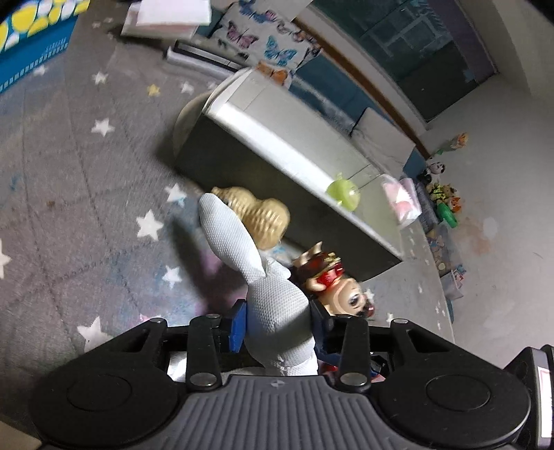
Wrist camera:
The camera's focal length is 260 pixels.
[request] Tell me the distance from the viewpoint to the spot at pixel column 85, row 81. (in mm) Just the number.
[reply] 189
[request] depth of the spot at pixel column 462, row 145
(in mm) Just the number.
[reply] 2116
[request] What's the range from the camera to the spot at pixel column 364, row 66? (in mm) Just the number.
[reply] 1987
[request] Need depth of the spot at pixel column 284, row 176 from the camera. (in mm) Just the number.
[reply] 218
[request] Let me know the depth of the spot at pixel column 152, row 273. (in mm) Just the number.
[reply] 171
[request] In this image, which is closer: the spot at pixel column 191, row 95 or the spot at pixel column 244, row 219?
[reply] spot at pixel column 244, row 219
